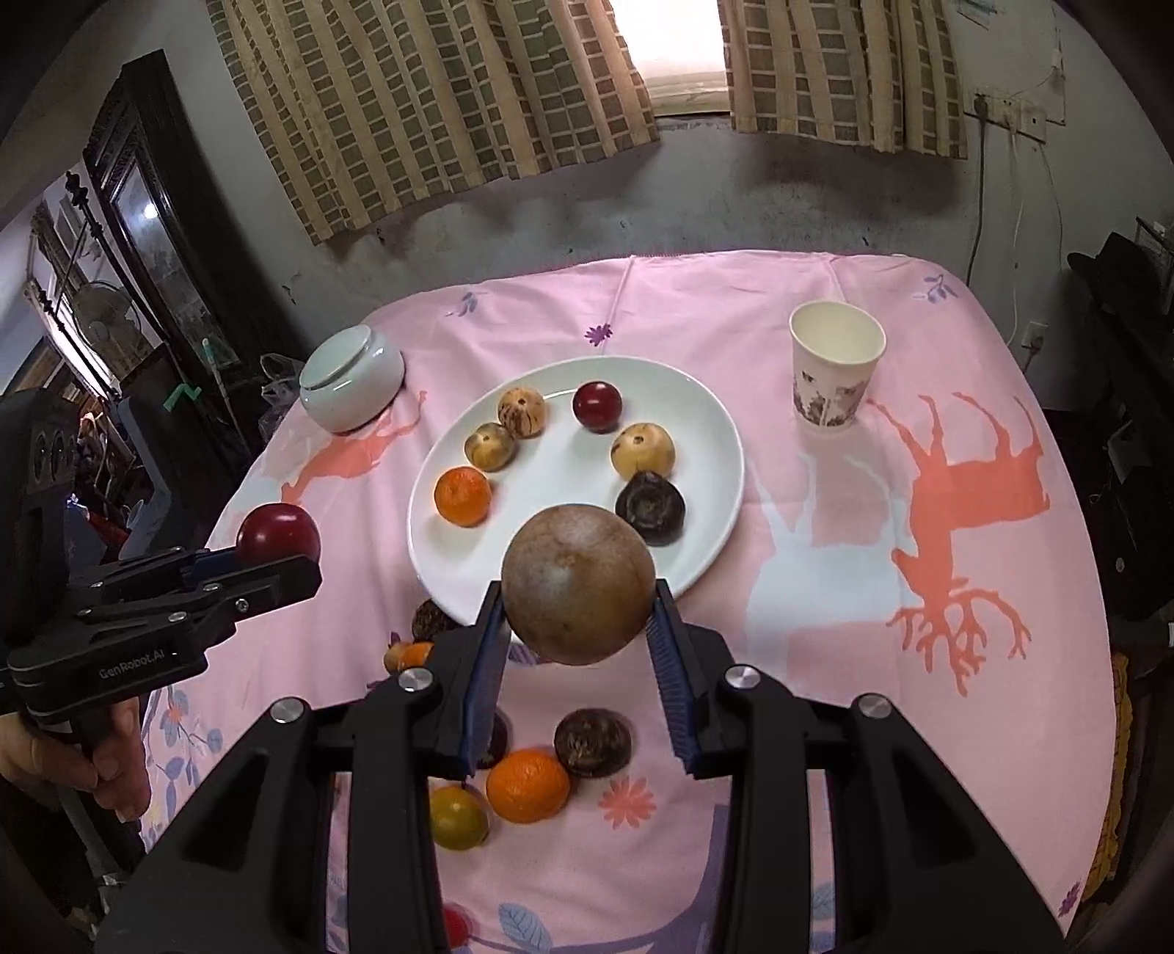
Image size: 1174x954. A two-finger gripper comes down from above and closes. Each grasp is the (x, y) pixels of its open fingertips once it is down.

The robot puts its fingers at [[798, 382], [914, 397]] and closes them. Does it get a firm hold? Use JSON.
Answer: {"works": false, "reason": "finger_hits_object"}

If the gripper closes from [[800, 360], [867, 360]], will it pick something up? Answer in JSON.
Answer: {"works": false, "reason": "too_narrow"}

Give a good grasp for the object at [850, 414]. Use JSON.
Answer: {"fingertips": [[778, 349], [890, 373]]}

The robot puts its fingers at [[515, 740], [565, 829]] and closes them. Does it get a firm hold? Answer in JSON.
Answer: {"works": true}

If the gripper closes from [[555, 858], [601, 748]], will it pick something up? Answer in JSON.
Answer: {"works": false, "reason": "slips"}

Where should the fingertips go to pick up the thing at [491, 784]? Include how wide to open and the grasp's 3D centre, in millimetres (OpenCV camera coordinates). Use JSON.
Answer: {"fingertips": [[528, 735], [545, 837]], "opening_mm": 67, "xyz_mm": [-26, 180, 220]}

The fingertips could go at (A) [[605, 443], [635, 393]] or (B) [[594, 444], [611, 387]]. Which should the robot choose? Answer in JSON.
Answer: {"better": "B", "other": "slips"}

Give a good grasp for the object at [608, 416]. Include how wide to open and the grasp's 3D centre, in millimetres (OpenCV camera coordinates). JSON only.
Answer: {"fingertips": [[567, 428], [635, 402]], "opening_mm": 61, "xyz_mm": [16, -54, 375]}

